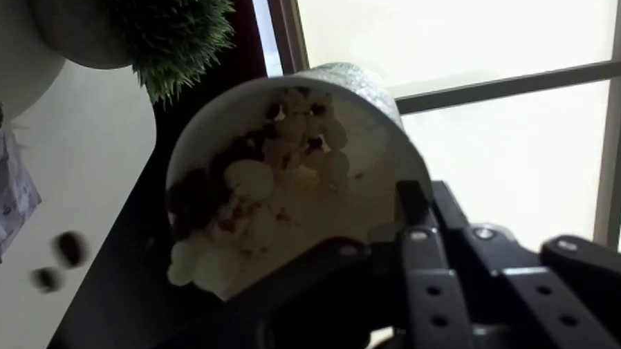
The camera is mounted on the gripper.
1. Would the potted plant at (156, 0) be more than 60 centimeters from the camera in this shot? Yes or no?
No.
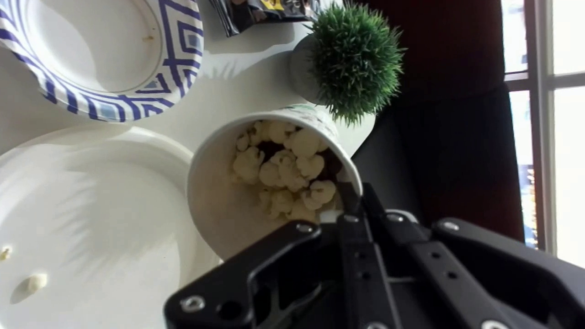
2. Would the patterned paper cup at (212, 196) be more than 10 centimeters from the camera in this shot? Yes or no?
Yes.
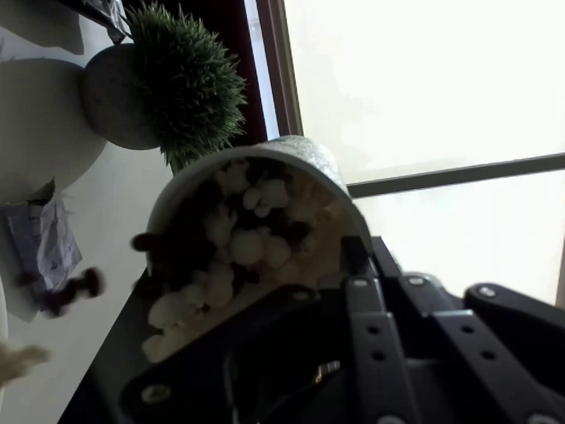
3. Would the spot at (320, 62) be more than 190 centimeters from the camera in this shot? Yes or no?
No.
